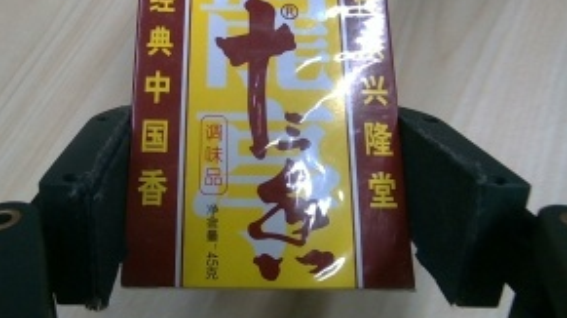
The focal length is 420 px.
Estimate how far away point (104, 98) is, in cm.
17.1
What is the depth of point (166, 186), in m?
0.08
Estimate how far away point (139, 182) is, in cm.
7.9
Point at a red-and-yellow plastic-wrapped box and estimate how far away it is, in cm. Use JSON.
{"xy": [265, 194], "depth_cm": 7.8}
